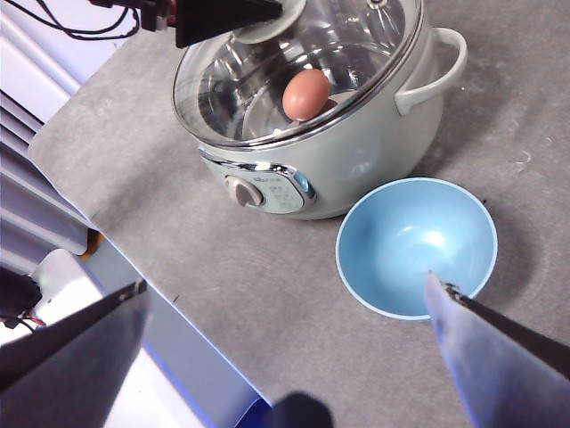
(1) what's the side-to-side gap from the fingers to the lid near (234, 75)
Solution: That's 64 mm left.
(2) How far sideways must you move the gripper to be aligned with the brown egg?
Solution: Close to 15 mm right.
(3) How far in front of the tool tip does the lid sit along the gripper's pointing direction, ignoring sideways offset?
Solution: About 365 mm along the axis.
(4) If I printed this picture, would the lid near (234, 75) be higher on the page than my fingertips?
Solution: Yes.
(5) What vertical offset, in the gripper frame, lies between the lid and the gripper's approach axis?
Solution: Target offset 53 mm up.
